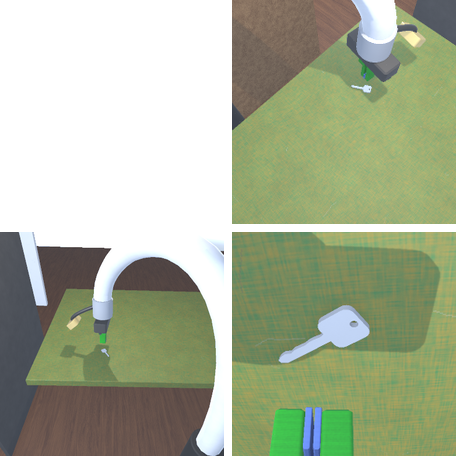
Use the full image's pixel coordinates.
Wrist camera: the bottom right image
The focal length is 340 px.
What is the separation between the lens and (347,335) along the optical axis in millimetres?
159

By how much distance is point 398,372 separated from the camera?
0.598 feet

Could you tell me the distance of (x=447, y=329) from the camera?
158mm

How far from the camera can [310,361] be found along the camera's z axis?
0.587ft
